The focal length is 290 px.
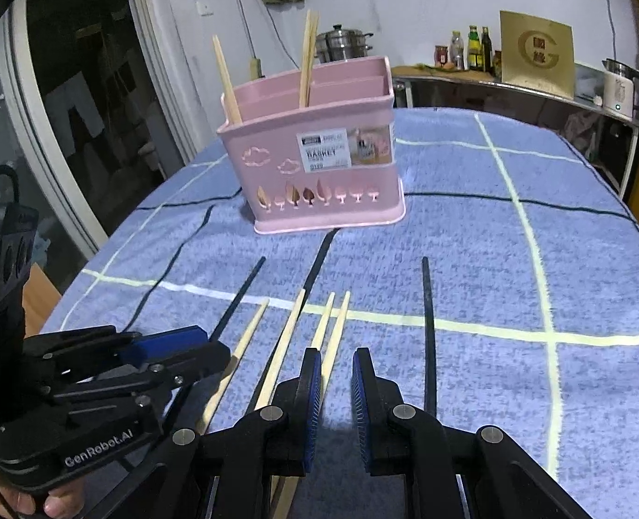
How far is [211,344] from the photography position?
14.7 cm

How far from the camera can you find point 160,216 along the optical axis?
384mm

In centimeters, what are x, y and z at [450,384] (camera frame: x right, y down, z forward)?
(6.8, 6.4, 12.8)

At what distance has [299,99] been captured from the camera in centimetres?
21.8

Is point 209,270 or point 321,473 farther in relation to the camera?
point 209,270

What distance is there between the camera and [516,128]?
0.38 metres

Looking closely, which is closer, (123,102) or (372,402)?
(372,402)

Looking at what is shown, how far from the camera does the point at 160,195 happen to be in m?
0.47

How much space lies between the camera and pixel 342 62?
0.23 metres

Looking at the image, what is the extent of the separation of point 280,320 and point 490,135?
0.42 m

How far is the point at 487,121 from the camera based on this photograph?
0.41m

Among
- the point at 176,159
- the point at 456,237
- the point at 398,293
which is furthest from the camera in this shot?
the point at 176,159

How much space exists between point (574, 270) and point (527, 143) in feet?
0.96

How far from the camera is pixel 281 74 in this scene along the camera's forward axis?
0.824ft

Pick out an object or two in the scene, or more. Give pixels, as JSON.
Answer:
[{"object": "gold board", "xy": [536, 52]}]

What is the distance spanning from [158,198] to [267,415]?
1.640ft

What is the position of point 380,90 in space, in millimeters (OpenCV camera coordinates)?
(49, -145, 209)

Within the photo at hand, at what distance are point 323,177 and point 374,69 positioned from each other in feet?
0.42
